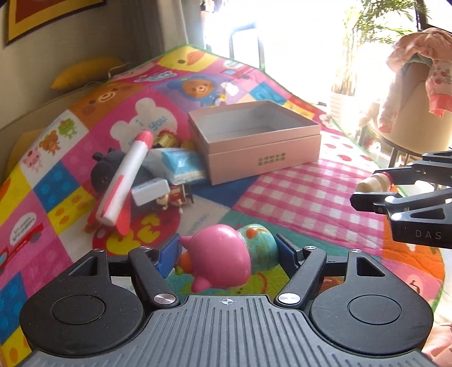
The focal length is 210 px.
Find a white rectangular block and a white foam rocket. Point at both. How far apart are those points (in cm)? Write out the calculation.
White rectangular block: at (149, 192), depth ≈ 25.5 cm
White foam rocket: at (124, 181), depth ≈ 26.0 cm
Difference in the image plane ≈ 4.3 cm
Depth difference = 26.0 - 25.5 = 0.5 cm
Distance = √(difference in the image plane² + depth difference²) = √(4.3² + 0.5²) = 4.3 cm
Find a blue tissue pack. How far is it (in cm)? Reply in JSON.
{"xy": [180, 166], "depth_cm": 28.7}
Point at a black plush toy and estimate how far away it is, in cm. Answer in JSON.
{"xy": [104, 172], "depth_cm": 27.7}
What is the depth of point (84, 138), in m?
0.398
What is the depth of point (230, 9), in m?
2.325
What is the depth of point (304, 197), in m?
0.280
